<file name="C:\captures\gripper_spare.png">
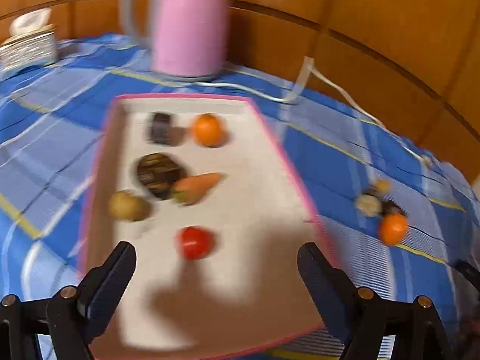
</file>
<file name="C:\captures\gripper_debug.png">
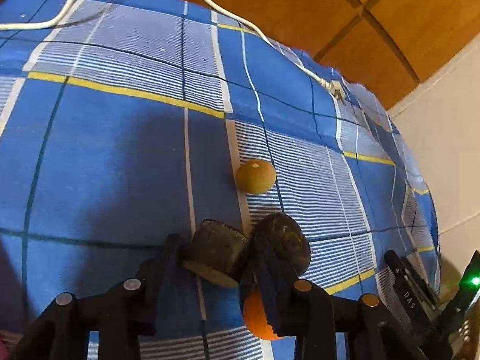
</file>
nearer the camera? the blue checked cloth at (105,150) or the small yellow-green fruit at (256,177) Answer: the blue checked cloth
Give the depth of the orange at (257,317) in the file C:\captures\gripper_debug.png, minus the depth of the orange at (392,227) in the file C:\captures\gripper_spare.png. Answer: -4.2 in
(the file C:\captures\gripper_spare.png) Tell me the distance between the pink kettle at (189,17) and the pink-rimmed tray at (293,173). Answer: approximately 11.6 in
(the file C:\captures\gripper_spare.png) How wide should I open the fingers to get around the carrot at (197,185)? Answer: approximately 0.9 in
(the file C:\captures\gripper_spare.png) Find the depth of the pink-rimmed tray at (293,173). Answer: approximately 8.9 in
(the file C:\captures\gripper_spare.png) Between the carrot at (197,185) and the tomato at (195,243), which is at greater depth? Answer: the carrot
